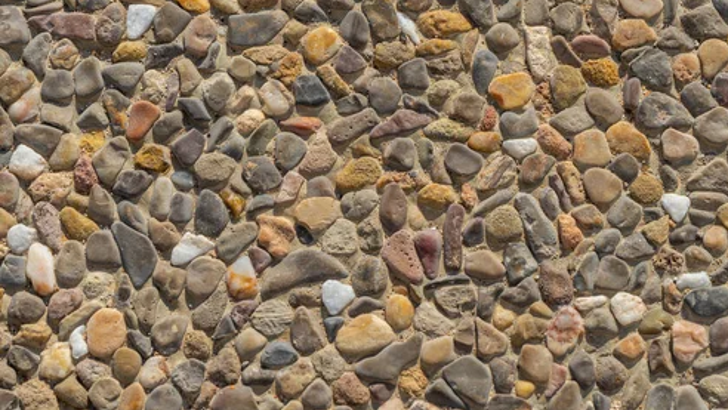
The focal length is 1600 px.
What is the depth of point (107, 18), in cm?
71.7
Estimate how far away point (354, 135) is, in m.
0.715
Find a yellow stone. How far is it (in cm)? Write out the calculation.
Position in the image: (363, 336)
Endpoints: (336, 347), (389, 327)
Span in pixels = sqrt((389 - 336)^2 + (347 - 327)^2) = 57 px
True span: about 2.5 cm
Depth = focal length * true span / span in pixels = 1600 * 2.5 / 57 = 70.2 cm
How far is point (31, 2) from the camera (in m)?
0.716
